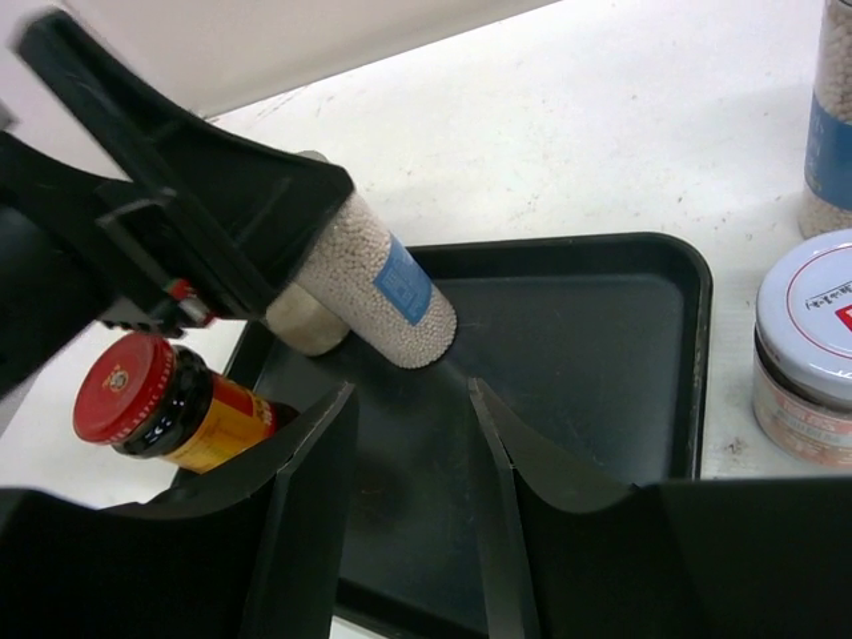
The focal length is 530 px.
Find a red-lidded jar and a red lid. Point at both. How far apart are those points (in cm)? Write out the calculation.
Red-lidded jar: pixel (152, 400), depth ~ 26.4 cm
Red lid: pixel (125, 385), depth ~ 27.0 cm
Offset across the image ~ 1.9 cm
Depth offset = 27.0 - 26.4 = 0.6 cm
Total distance = sqrt(offset across the image**2 + depth offset**2) = sqrt(1.9**2 + 0.6**2) = 2.0 cm
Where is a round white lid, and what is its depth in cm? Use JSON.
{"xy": [806, 292], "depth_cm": 17.7}
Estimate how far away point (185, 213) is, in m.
0.16
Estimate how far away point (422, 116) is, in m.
0.51
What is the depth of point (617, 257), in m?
0.32
